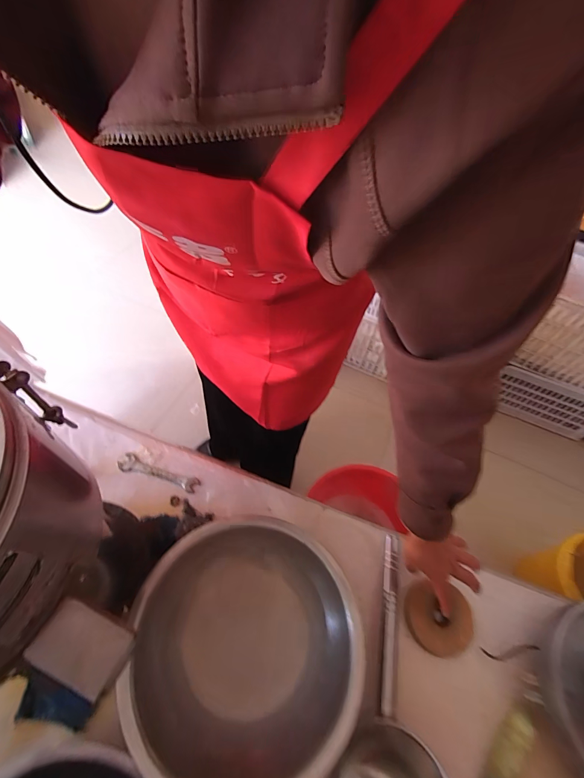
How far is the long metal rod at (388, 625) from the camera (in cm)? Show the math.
Opposite edges: (392, 534), (387, 719)
True size across the line of sight ≈ 28.7 cm
Size in the image = √((392 − 387)² + (719 − 534)²) = 185 px
Focal length ≈ 340 px
Distance = focal length × true size ÷ size in the image = 340 × 28.7 ÷ 185 = 52.7 cm
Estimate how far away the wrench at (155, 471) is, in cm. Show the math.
Opposite edges: (119, 460), (199, 486)
True size across the line of sight ≈ 16.1 cm
Size in the image = √((199 − 119)² + (486 − 460)²) = 84 px
Distance = focal length × true size ÷ size in the image = 340 × 16.1 ÷ 84 = 65.2 cm
